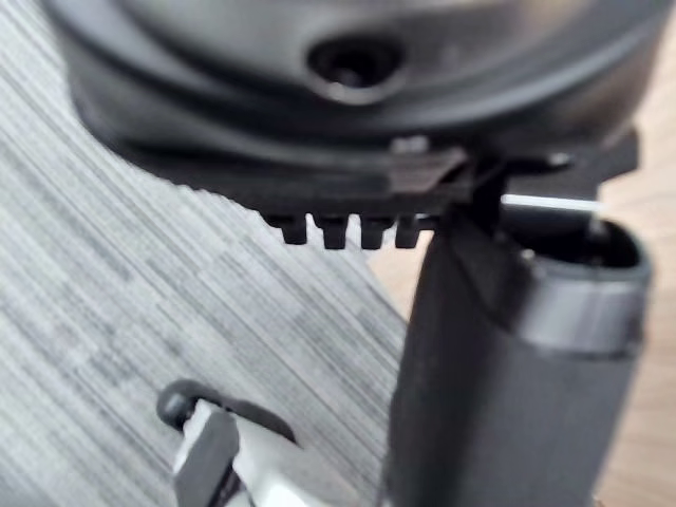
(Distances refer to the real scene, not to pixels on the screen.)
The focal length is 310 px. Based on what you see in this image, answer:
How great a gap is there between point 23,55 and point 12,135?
135 mm

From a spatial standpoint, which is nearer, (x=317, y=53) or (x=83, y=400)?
(x=317, y=53)

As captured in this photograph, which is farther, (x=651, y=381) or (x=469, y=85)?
(x=651, y=381)

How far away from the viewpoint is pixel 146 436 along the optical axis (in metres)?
0.406

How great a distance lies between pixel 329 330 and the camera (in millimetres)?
517

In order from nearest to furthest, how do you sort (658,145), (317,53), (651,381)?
(317,53)
(658,145)
(651,381)

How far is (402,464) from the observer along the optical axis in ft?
0.214

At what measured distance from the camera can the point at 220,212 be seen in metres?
0.518

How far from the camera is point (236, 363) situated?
1.510 feet

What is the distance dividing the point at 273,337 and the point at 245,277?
105 millimetres

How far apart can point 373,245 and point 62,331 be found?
0.493m

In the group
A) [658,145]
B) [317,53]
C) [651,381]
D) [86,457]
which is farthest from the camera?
[86,457]

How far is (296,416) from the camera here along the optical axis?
465mm

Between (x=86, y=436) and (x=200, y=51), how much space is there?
52.4 centimetres

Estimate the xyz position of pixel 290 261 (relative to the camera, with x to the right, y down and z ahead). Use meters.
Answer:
(-0.104, -0.020, 0.531)

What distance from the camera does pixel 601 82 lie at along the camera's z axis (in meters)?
0.040

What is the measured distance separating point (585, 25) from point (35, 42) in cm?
76.2

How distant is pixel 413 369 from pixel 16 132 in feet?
2.269

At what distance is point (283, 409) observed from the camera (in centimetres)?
46.3

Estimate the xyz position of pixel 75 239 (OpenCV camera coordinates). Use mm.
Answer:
(-394, -50, 445)

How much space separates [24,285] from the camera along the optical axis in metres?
0.413

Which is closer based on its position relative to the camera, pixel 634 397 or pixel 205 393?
pixel 634 397

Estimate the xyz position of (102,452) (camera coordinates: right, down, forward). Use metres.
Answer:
(-0.310, 0.222, 0.389)
